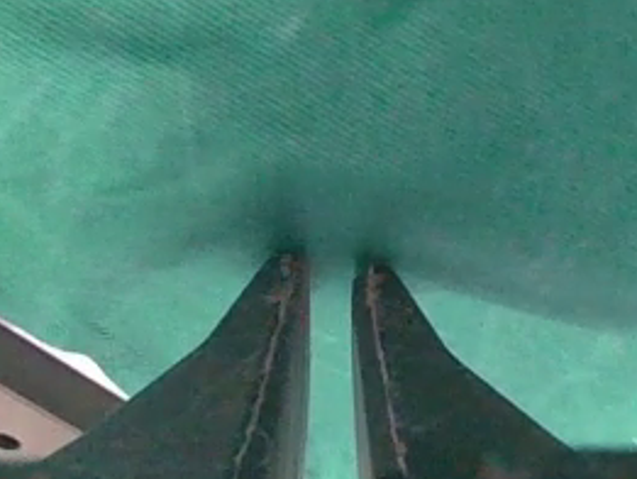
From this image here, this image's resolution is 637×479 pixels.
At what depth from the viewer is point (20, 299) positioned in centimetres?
16.1

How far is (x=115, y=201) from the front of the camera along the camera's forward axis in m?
0.140

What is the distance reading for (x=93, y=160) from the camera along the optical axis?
13.4 cm

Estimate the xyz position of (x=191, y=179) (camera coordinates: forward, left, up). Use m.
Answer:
(0.135, 0.016, 0.008)

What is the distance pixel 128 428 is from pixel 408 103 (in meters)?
0.054

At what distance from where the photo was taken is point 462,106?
12.3 centimetres

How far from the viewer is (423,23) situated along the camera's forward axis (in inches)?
4.49

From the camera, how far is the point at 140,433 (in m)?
0.086

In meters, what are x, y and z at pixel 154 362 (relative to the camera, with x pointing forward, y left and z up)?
(0.171, 0.026, -0.019)

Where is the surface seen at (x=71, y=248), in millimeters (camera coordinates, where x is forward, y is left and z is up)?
(149, 34, -1)

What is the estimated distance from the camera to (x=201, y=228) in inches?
5.63

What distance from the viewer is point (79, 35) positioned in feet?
0.393

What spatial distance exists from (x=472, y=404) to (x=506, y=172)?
0.148 ft

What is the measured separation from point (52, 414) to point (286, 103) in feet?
0.277

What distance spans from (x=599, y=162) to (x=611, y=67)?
15 millimetres

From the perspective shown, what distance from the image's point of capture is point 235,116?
0.417 feet

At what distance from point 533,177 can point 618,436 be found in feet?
0.210

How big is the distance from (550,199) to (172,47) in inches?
1.99
